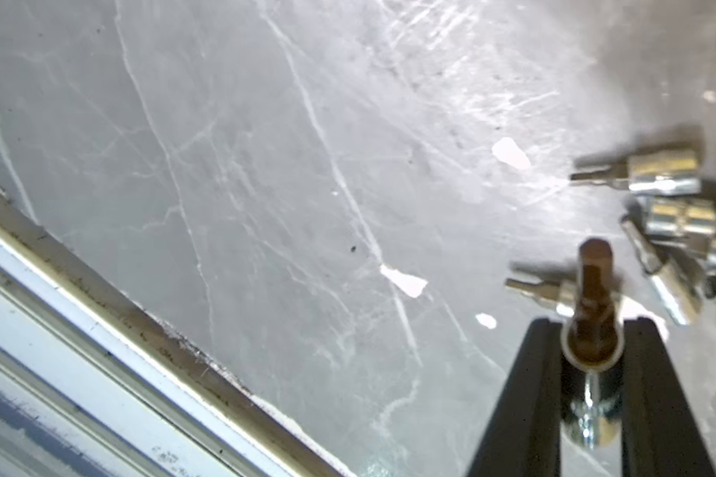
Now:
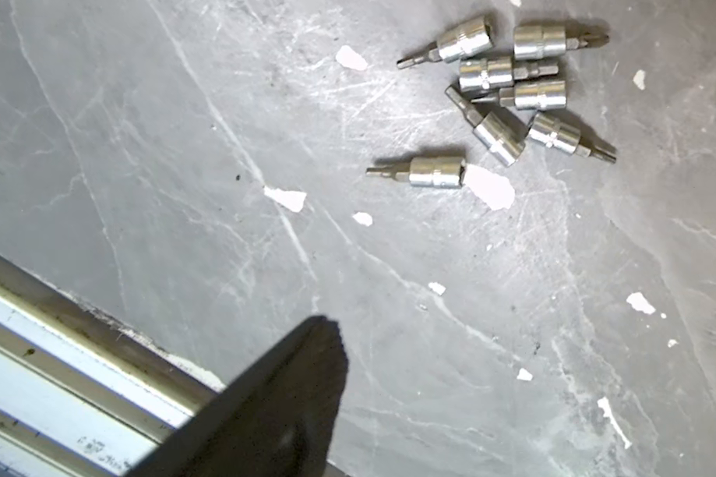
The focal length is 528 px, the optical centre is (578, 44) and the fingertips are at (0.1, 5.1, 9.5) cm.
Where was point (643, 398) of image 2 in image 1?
out of view
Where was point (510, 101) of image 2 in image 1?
[702, 255]
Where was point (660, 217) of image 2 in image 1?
out of view
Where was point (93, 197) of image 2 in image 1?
[190, 232]
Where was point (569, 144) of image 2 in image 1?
out of view
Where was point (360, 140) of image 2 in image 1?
[502, 242]
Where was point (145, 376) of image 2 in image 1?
[225, 409]
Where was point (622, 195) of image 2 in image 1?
out of view
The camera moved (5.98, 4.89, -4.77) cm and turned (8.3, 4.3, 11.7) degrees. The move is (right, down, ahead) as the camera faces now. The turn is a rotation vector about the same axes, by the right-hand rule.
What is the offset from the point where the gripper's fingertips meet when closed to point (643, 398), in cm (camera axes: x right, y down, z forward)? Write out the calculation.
Match in image 1: out of view, so can't triangulate
Estimated depth ≈ 22.3 cm
Right of the camera ≈ 2.7 cm
Down from the camera ≈ 14.0 cm
From the fingertips = (right, down, depth) - fingertips = (2.7, 14.0, 22.3) - (0.1, 5.1, 9.5) = (2.6, 8.9, 12.8) cm
Between the fingers? no
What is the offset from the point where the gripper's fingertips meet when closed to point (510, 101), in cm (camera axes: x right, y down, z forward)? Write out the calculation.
Match in image 1: (702, 255)
Lens distortion: small
Corrected for the turn = (702, 255) rotated by (-8.3, -4.3, -11.7) degrees = (718, 316)
Shift in y = 316 - 101 = 215 px
Pixels from centre = 316 - 44 = 272 px
Depth = (focal length · move down - pixels from centre · move ahead) / shift = (528 · 4.89 - 272 · (-4.77)) / 215 = (2581.92 - (-1297.44)) / 215 = 3879.36 / 215 = 18.0 cm
Right of the camera = (x - centre x) · depth / focal length = (510 - 578) · 18.0 / 528 = -2.3 cm
Down from the camera = (y - centre y) · depth / focal length = (101 - 44) · 18.0 / 528 = 1.9 cm
From the fingertips = (right, down, depth) - fingertips = (-2.3, 1.9, 18.0) - (0.1, 5.1, 9.5) = (-2.4, -3.2, 8.5) cm
Between the fingers? no
